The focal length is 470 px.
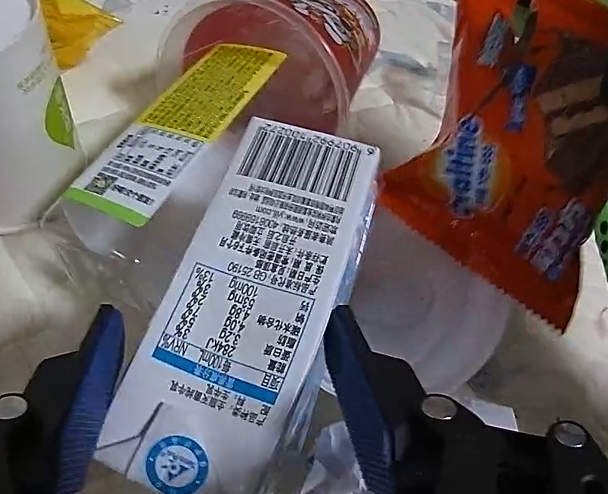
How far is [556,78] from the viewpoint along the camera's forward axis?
0.123m

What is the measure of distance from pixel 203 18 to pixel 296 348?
14.7 centimetres

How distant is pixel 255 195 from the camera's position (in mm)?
122

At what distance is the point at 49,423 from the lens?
6.9 cm

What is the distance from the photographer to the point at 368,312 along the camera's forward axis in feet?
0.662

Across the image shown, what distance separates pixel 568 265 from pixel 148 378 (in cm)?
12.3

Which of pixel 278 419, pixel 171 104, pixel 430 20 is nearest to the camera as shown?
pixel 278 419

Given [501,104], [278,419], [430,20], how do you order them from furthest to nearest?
[430,20]
[501,104]
[278,419]

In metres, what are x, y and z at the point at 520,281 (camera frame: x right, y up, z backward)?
(0.069, -0.012, -0.137)

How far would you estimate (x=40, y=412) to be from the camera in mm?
71

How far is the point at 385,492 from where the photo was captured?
0.074 m

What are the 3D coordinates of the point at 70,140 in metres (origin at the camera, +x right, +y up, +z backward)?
(-0.091, 0.041, -0.164)

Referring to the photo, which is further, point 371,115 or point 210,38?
point 371,115

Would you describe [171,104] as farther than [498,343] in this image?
No

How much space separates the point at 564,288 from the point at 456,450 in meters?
0.085

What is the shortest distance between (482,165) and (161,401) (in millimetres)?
110

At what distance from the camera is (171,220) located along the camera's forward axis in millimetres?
128

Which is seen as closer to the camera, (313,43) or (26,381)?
(26,381)

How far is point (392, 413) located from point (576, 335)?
21.3cm

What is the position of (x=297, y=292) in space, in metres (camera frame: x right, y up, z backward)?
(-0.001, -0.011, -0.109)

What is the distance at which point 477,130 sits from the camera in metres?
0.134

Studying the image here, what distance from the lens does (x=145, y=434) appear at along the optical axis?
0.309 feet

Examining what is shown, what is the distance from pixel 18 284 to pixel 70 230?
2.07 inches
